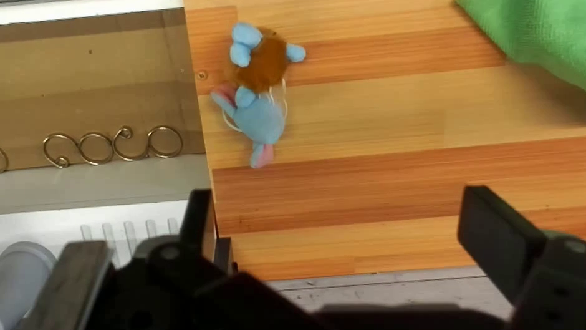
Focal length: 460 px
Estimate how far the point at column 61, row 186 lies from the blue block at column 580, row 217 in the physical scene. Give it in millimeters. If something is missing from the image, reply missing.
missing
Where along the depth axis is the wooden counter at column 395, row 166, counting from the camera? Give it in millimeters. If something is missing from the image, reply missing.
359
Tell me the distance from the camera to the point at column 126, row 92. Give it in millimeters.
438
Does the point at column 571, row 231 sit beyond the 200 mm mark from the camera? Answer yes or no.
yes
